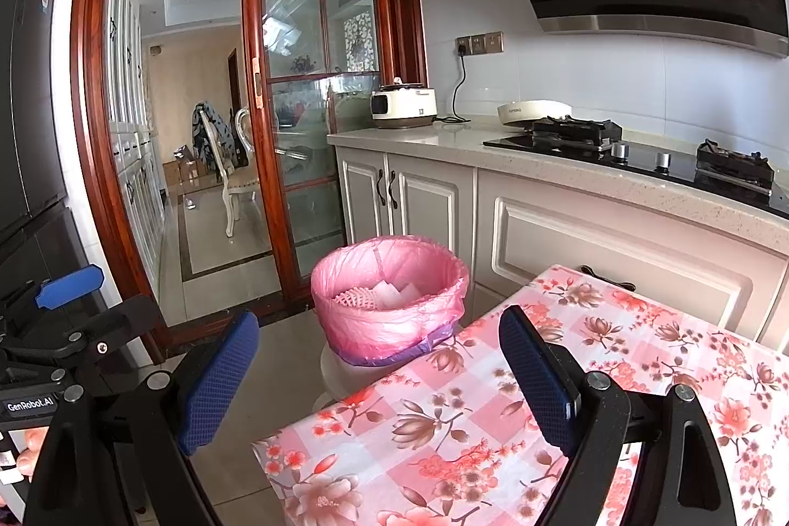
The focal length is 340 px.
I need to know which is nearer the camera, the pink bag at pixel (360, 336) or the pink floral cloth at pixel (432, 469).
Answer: the pink floral cloth
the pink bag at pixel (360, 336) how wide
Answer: ~22.6 centimetres
